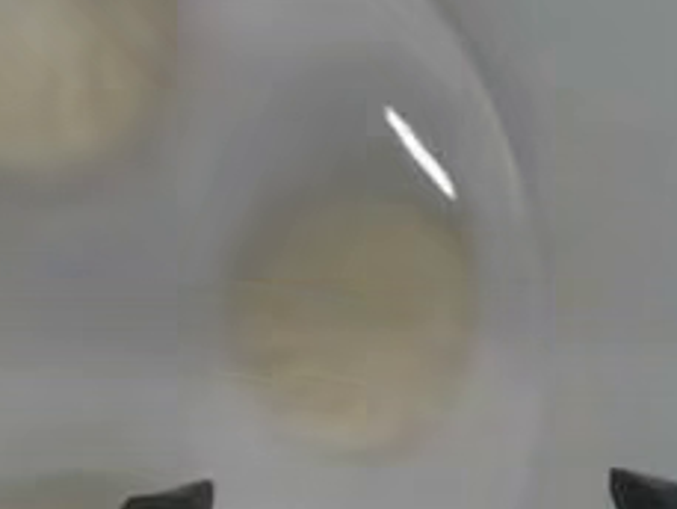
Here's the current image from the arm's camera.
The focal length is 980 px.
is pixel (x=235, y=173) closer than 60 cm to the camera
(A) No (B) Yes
B
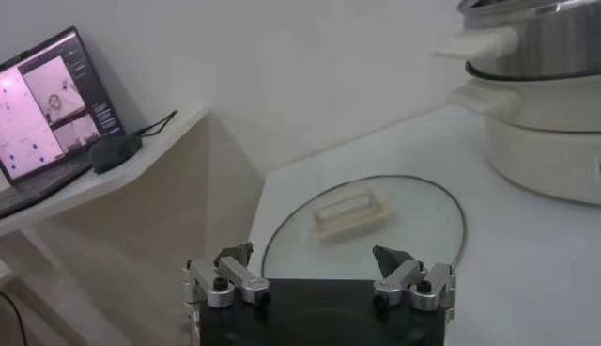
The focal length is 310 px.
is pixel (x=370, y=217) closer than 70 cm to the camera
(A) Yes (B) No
A
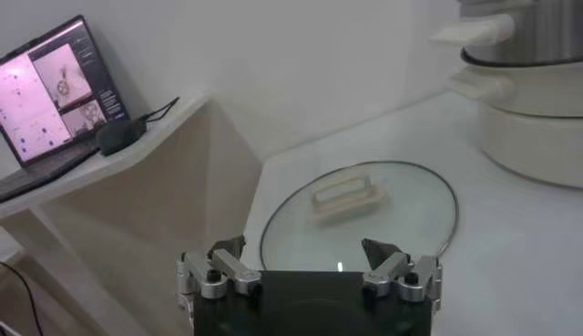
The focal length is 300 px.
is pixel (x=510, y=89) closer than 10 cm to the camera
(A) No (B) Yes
A
